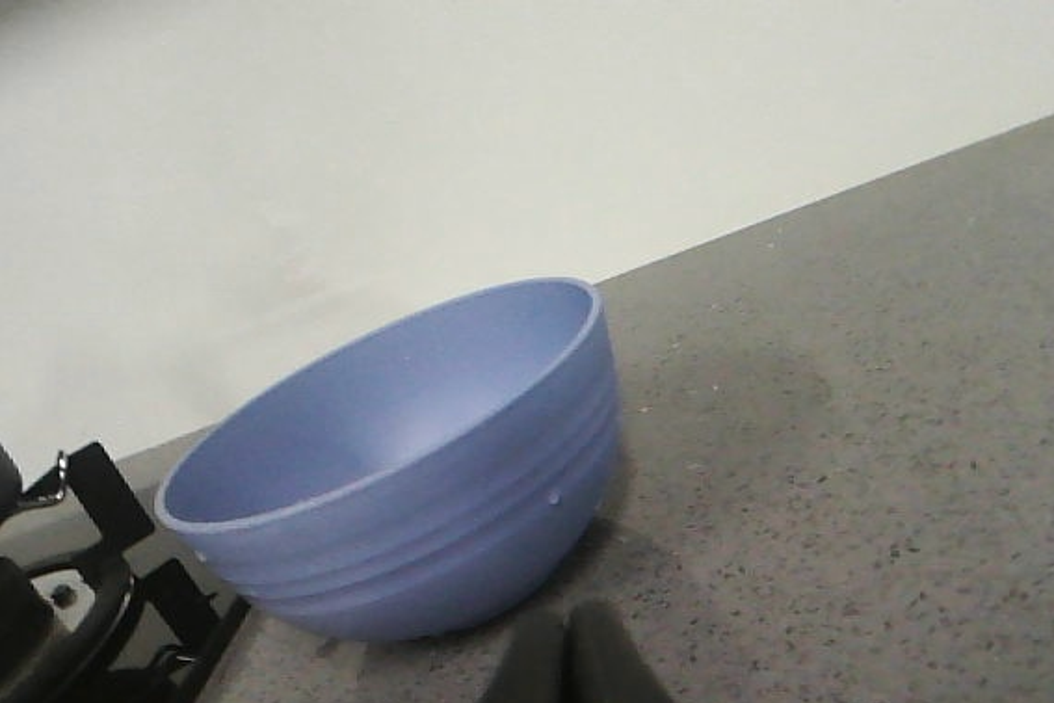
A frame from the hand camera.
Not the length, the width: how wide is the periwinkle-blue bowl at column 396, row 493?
11.9 cm

